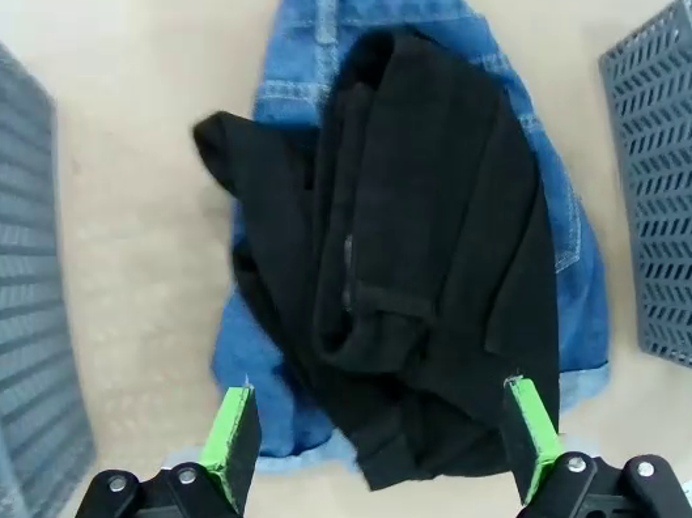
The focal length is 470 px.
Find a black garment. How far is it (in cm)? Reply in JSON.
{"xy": [394, 258], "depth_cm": 22.9}
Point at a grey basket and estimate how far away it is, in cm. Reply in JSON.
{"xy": [662, 94], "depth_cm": 29.6}
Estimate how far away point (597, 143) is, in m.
0.364
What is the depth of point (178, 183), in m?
0.300
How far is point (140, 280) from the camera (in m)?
0.292
